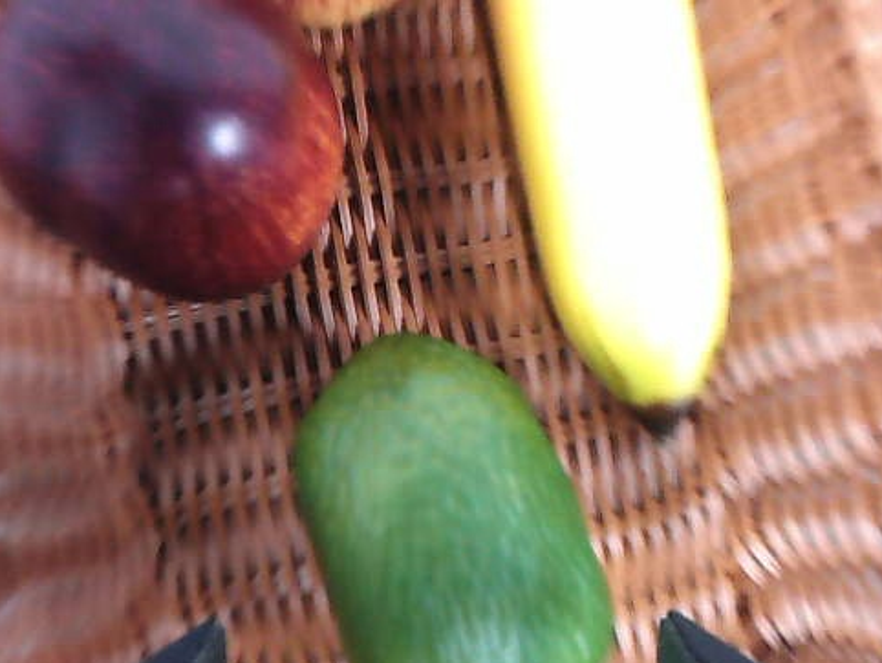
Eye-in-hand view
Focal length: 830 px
Input: If someone looks at a mirrored copy of this photo, which side, right or left, should they search for the yellow banana?
Output: left
Input: Which is horizontally closer to the left edge of the image, the dark red-purple round fruit at (165, 132) or the yellow banana?
Output: the dark red-purple round fruit
Input: Reading the photo right to left like a line of Arabic text, do you come to the dark red-purple round fruit at (165, 132) before or after the photo's centre?
Output: after
